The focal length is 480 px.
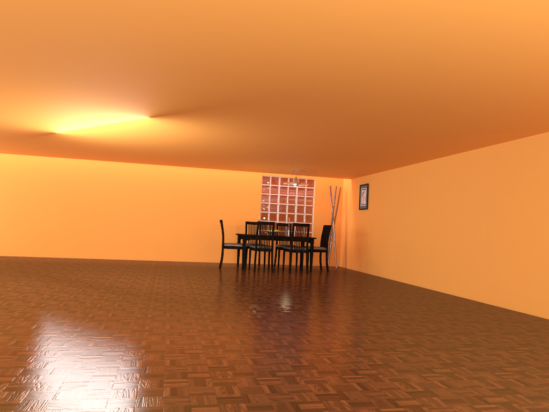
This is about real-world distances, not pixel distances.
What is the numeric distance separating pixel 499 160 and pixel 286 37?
3452mm

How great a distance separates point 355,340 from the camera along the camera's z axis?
3.09m

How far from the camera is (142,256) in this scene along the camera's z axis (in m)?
8.67

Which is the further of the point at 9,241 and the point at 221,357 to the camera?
the point at 9,241

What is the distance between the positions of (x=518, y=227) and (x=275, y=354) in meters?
3.25

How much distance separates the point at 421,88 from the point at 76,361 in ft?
8.91

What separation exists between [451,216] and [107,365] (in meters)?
4.68

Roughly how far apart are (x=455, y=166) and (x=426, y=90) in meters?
2.77

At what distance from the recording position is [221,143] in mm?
5878

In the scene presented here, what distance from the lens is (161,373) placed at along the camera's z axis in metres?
2.22

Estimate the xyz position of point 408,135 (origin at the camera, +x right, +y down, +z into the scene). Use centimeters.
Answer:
(137, -72, 487)

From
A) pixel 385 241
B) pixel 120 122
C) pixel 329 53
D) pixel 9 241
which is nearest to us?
pixel 329 53

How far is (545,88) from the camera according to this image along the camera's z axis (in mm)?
3157

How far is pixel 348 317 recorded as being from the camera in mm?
3907

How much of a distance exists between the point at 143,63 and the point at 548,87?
2656 mm

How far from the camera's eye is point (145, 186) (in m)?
8.72

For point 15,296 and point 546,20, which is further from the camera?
point 15,296

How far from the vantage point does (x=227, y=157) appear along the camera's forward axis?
7046 millimetres

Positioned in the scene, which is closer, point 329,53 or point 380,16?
point 380,16

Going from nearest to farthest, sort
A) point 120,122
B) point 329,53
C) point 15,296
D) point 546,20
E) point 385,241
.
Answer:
point 546,20 < point 329,53 < point 15,296 < point 120,122 < point 385,241

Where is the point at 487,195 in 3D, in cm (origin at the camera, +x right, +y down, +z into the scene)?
(233, -11, 521)

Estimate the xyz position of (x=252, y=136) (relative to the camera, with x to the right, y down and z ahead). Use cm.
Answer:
(-25, -78, 533)

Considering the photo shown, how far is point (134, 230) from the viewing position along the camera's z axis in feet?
28.4
